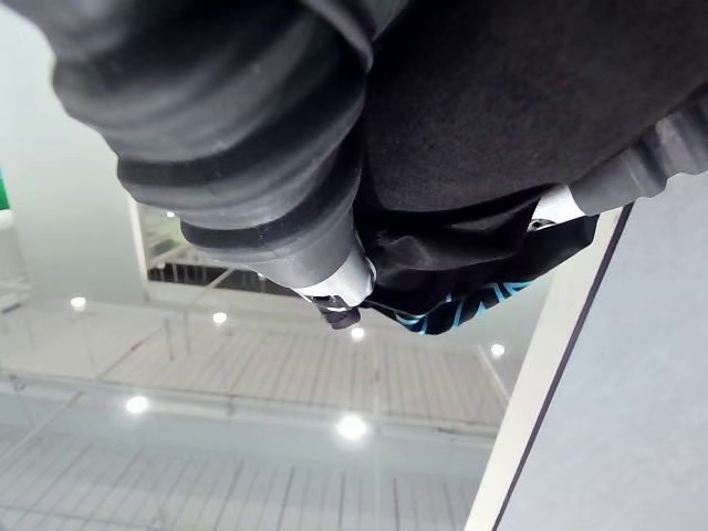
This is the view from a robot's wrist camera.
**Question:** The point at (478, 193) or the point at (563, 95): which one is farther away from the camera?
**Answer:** I'd go with the point at (478, 193).

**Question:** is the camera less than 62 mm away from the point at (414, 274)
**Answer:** No

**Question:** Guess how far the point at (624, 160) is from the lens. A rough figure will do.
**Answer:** Its depth is about 89 mm.

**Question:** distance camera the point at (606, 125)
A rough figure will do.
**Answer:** Close to 68 mm.

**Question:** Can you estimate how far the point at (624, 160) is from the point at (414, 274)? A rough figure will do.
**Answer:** About 71 mm apart.

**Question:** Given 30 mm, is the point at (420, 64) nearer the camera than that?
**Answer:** No

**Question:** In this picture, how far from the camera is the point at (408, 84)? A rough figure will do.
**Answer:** It's about 66 mm away.

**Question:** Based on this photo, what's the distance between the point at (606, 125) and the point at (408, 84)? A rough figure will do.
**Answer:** Around 42 mm.

